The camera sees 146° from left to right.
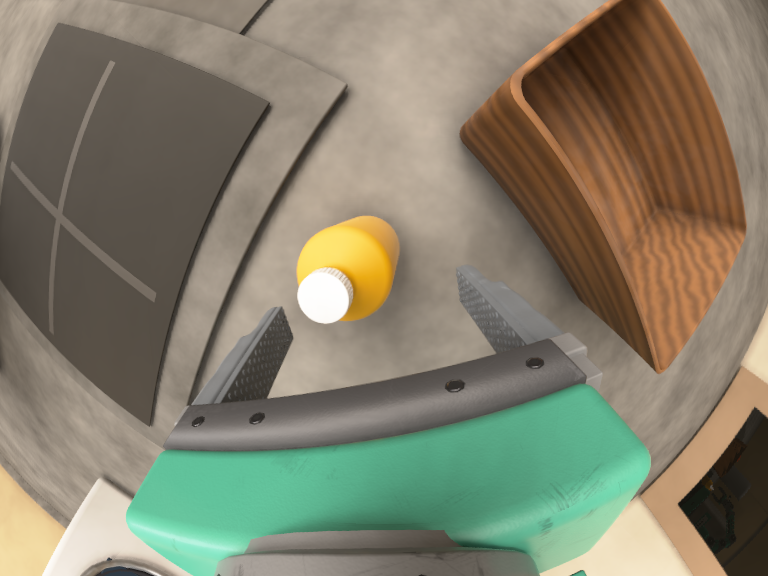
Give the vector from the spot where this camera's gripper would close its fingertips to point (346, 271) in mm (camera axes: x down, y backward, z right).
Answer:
(-23, -46, -21)

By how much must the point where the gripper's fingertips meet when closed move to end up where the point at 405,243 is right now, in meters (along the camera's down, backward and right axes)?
(-0.073, -0.238, 0.038)

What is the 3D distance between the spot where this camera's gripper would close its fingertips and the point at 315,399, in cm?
11.5

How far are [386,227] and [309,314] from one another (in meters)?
0.18

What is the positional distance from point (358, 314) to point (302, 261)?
6.8cm

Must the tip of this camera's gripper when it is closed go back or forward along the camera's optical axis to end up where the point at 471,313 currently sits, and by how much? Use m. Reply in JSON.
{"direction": "back", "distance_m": 0.022}

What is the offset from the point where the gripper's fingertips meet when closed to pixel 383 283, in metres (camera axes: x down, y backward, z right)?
(-0.014, -0.071, 0.007)

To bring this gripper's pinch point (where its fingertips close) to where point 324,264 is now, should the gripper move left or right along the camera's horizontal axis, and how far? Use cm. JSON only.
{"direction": "left", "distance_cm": 3.9}

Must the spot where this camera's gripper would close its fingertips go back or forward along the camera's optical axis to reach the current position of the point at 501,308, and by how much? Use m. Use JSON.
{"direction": "back", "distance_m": 0.067}

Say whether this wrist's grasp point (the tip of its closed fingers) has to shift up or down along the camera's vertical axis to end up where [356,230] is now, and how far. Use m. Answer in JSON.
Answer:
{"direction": "up", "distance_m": 0.059}

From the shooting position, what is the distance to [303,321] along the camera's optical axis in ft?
1.48

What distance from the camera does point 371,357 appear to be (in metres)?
0.48

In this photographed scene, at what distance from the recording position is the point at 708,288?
0.862 feet

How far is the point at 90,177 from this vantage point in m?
0.32

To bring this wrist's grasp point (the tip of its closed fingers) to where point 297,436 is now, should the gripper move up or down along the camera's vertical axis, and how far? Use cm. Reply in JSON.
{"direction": "down", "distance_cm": 2.3}

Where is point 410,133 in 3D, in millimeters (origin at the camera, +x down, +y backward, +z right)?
(-212, -374, 36)

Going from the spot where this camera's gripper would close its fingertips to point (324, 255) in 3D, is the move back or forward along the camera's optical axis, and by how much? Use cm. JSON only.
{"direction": "forward", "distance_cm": 5.5}

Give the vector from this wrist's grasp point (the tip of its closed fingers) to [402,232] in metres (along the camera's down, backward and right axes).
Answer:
(-0.088, -0.233, 0.034)

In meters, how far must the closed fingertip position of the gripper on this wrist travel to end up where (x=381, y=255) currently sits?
0.08

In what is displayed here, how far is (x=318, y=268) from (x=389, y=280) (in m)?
0.06
